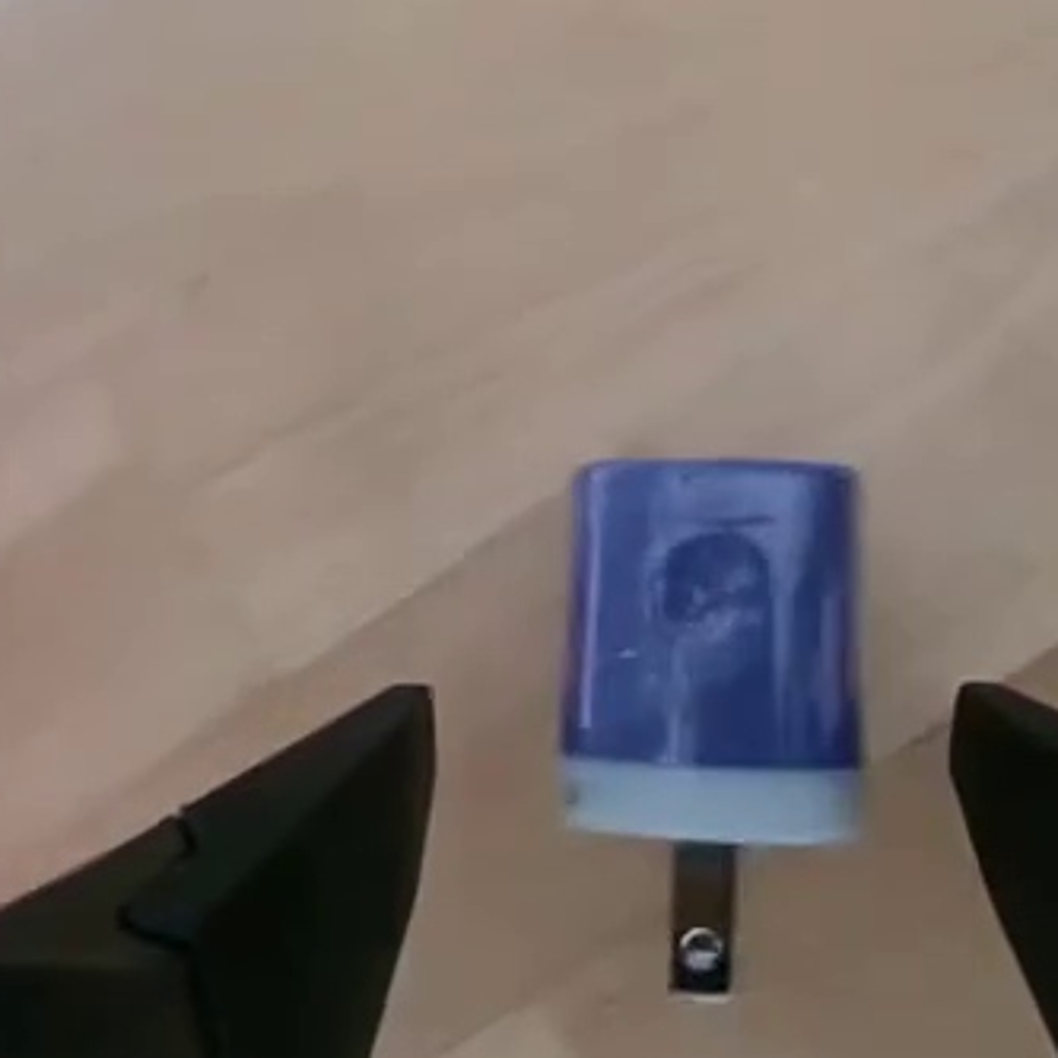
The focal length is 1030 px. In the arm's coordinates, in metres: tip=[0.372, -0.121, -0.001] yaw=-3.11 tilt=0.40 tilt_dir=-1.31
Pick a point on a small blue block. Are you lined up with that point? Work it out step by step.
Small blue block: pixel (713, 652)
Spot straight below the gripper: (712, 726)
Error right in the picture ≈ 0.000 m
Error up in the picture ≈ 0.009 m
Picture right, in the arm's axes = (cos(yaw), sin(yaw)) = (cos(-3.11), sin(-3.11)) = (-1.000, -0.032)
Picture up, in the arm's axes = (-sin(yaw), cos(yaw)) = (0.032, -1.000)
Move = error right × picture right + error up × picture up = 0.000 × (-1.000, -0.032) + 0.009 × (0.032, -1.000) = (0.000, -0.009) m
Goal = tip + move = (0.372, -0.121) + (0.000, -0.009) = (0.372, -0.130) m
Length of the move = √(0.000² + (-0.009)²) = 0.009 m
Lined up (within 0.02 m)? 0.009 < 0.02, so yes
